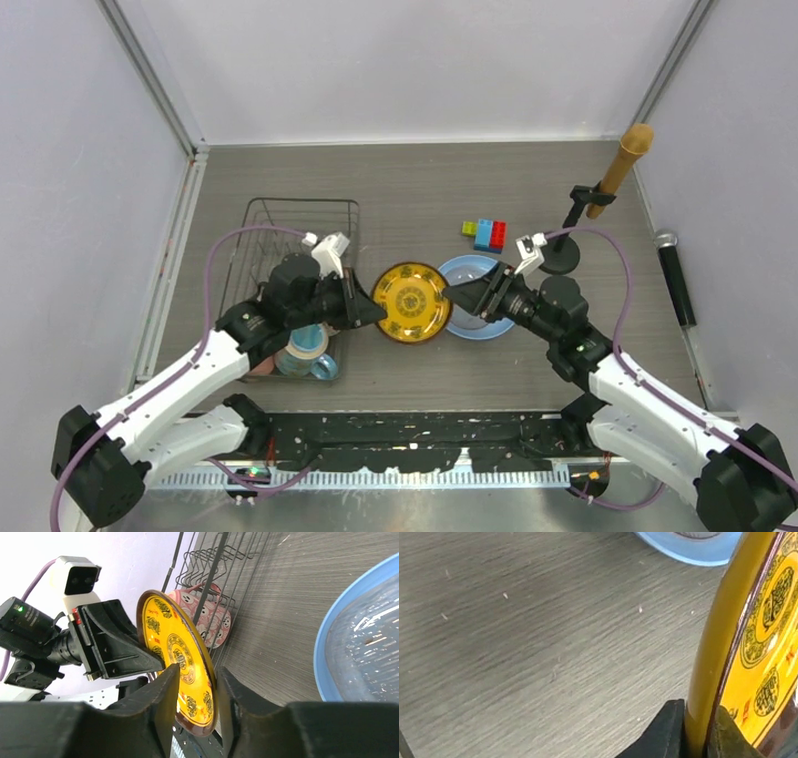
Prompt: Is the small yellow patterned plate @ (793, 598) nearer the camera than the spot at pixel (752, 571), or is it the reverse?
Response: It looks like the spot at pixel (752, 571) is nearer.

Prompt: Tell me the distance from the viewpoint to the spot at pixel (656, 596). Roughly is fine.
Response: The depth is 34 cm.

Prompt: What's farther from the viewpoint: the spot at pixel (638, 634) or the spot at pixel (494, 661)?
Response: The spot at pixel (638, 634), it's more distant.

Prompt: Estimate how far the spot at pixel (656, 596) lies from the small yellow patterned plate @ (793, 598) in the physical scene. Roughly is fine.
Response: 18 cm

